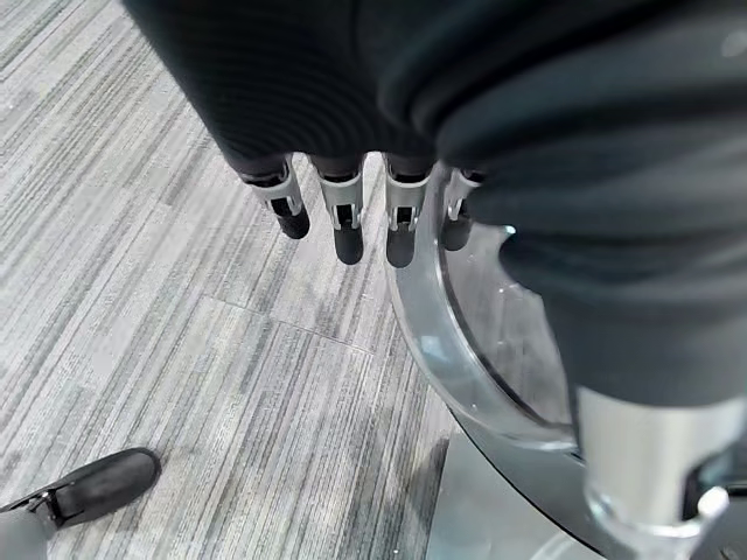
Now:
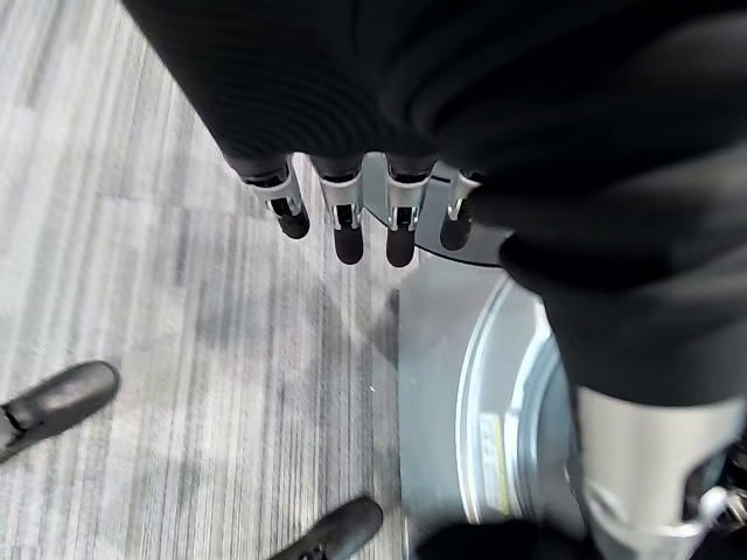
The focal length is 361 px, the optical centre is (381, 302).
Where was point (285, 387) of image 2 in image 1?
[307, 526]
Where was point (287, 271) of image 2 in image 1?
[343, 397]
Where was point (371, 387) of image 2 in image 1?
[395, 550]
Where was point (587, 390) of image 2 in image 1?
on the gripper
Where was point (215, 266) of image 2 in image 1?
[279, 379]
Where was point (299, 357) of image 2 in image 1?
[330, 493]
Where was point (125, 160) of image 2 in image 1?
[234, 267]
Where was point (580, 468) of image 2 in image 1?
on the gripper
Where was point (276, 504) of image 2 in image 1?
out of view
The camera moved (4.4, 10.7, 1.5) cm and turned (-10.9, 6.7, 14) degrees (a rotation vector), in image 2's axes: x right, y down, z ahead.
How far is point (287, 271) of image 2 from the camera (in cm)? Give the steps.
Same point in image 1: (343, 397)
Lens distortion: small
With the camera's turn undone = (343, 397) rotated by (10.9, -6.7, -14) degrees = (318, 339)
Parallax in y = 339 − 271 = 68 px
Pixels from centre = 339 − 302 = 37 px
Depth = (focal length × move down − pixels from centre × move ahead) / parallax = (361 × 10.7 − 37 × 1.5) / 68 = (3862.7 − 55.5) / 68 = 3807.2 / 68 = 56.0 cm
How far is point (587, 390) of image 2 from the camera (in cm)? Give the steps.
Same point in image 1: it moves with the camera, so can't triangulate
Depth ≈ 7.3 cm
